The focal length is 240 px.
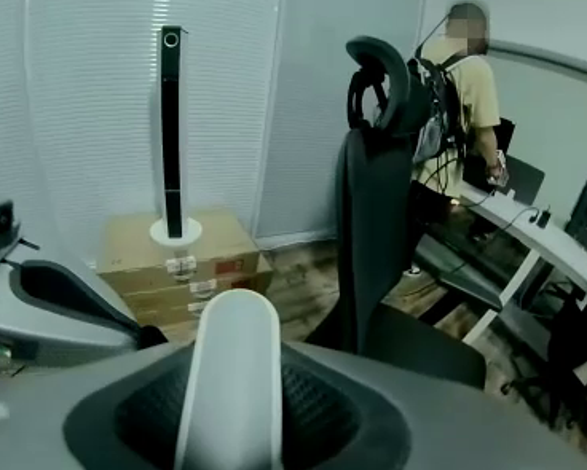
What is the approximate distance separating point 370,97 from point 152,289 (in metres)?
1.731

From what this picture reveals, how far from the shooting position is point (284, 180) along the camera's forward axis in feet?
4.938

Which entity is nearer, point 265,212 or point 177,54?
point 177,54

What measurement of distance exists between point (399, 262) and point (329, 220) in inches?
49.98

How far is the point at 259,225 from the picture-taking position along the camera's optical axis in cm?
159.6

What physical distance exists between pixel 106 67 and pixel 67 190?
0.616 metres

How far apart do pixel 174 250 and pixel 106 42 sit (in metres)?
0.961

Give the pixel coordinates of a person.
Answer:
(455, 94)

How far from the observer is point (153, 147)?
3.221 ft

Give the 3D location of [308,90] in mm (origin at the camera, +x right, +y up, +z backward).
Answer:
(113, 811, -1247)

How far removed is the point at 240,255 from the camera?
101.5cm

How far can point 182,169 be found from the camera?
2.827 ft

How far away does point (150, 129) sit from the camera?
3.050 ft

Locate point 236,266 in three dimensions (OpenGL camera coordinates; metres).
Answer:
(-0.246, -0.143, -1.038)

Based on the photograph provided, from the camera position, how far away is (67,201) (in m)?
0.852

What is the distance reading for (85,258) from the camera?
104.9 cm

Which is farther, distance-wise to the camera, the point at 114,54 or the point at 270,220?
the point at 270,220

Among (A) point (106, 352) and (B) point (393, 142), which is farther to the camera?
(B) point (393, 142)
